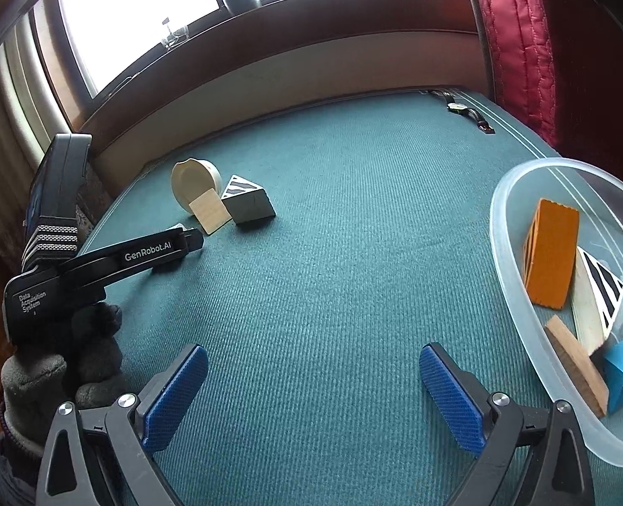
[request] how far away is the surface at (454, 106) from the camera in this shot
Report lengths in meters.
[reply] 0.293
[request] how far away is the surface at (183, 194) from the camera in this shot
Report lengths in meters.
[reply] 0.260
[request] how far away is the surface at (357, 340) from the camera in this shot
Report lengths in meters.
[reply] 0.130
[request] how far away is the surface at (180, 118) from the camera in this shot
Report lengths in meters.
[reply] 0.483
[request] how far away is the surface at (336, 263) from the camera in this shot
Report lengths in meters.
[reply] 0.168
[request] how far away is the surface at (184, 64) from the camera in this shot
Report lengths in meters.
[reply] 0.391
